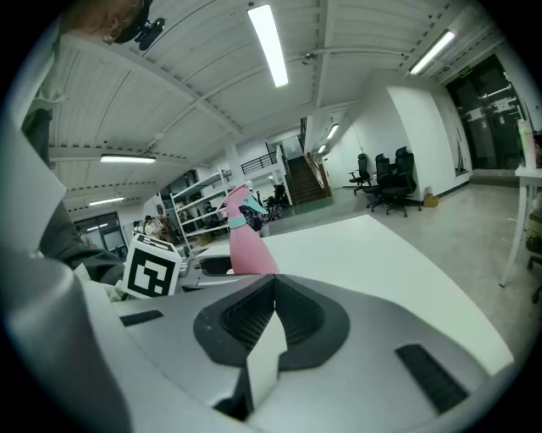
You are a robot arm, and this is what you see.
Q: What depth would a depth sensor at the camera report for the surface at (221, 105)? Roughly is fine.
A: 1.9 m.
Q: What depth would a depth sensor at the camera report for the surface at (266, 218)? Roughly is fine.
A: 3.6 m.
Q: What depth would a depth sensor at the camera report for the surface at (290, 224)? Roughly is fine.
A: 3.4 m.
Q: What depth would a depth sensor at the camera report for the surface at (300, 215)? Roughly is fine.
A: 3.3 m.
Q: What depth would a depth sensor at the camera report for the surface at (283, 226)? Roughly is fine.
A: 3.4 m.
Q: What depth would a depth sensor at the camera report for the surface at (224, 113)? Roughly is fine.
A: 2.2 m.
